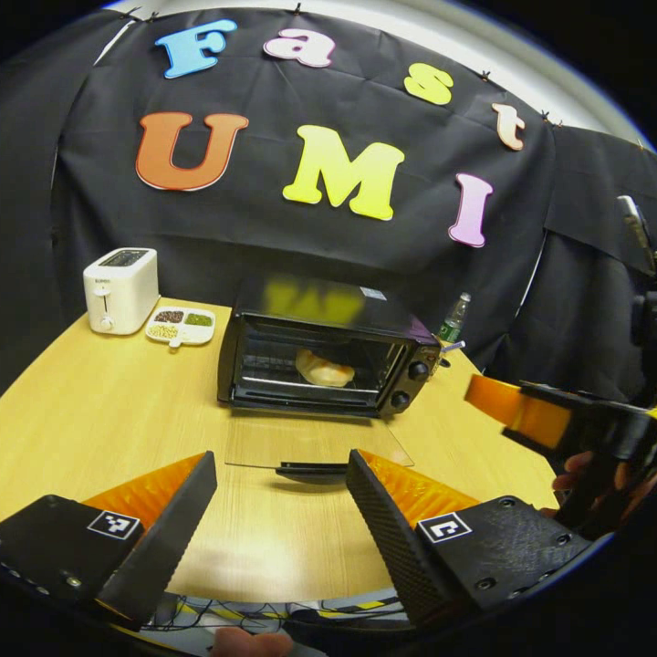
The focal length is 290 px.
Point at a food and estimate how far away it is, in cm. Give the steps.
Position in the image: (323, 372)
Edge pixels: (295, 360), (349, 382)
Size in the image = sqrt((349 - 295)^2 + (382 - 360)^2) = 58 px
Real size ≈ 9.1 cm
Distance = focal length * real size / size in the image = 290 * 9.1 / 58 = 45.5 cm
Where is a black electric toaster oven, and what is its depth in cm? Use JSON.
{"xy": [348, 327], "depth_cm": 38.3}
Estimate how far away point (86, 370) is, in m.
0.421
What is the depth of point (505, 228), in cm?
74.0
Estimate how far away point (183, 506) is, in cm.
9.5
